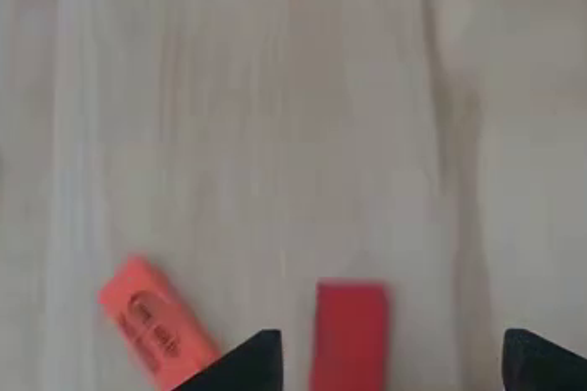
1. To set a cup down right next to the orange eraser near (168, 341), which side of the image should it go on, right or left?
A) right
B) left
B) left
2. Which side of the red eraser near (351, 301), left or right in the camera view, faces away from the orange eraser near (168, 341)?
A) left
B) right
B) right
